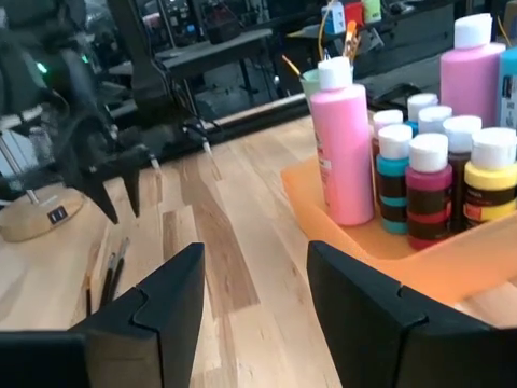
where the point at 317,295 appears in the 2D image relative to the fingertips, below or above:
below
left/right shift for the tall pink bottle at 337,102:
0.08 m right
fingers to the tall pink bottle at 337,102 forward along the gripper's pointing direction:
0.22 m
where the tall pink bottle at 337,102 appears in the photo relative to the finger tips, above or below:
above
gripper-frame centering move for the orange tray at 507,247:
0.18 m right; 0.06 m down
